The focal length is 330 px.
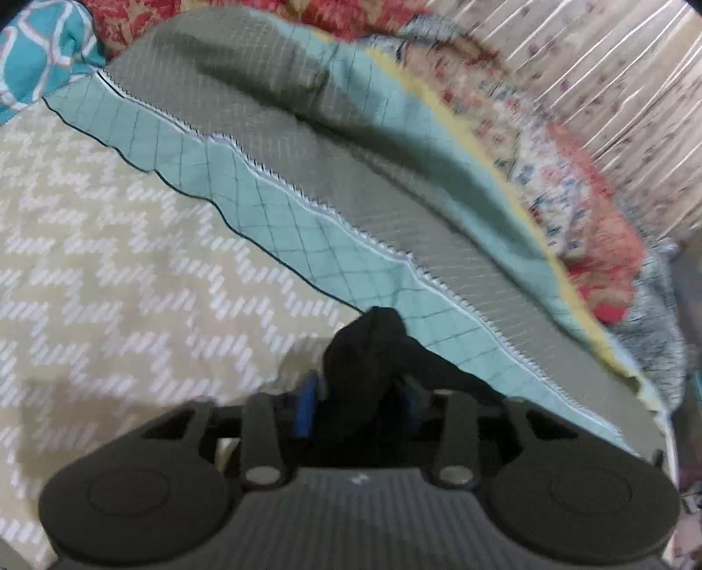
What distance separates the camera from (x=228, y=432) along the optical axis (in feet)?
0.273

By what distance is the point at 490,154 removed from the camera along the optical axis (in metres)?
0.366

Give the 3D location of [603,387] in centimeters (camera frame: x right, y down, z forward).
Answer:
(39.6, 14.0, 41.1)

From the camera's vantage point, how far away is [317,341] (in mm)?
216

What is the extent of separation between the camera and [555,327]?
411 millimetres

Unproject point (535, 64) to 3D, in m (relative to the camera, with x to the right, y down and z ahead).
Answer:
(0.535, -0.722, 0.689)

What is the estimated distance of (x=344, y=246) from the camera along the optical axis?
0.282 meters

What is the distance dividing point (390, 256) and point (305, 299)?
105mm

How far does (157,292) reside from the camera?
0.170 m

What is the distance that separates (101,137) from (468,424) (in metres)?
0.344

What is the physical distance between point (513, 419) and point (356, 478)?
0.046 metres

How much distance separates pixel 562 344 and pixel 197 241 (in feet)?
1.510

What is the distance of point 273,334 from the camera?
20.1 cm

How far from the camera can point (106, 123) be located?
8.21 inches

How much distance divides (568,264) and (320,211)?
0.373 metres

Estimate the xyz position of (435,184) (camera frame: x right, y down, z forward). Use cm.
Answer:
(9.1, -14.1, 37.1)

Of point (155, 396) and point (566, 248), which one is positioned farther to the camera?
point (566, 248)

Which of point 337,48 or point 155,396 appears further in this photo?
point 337,48

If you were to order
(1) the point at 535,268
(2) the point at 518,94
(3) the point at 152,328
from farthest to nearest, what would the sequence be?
1. (2) the point at 518,94
2. (1) the point at 535,268
3. (3) the point at 152,328

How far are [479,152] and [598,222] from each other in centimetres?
24.6

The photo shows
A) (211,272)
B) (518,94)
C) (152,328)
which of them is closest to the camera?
(152,328)

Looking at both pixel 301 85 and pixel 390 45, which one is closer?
pixel 301 85

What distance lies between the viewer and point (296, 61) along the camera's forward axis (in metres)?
0.317
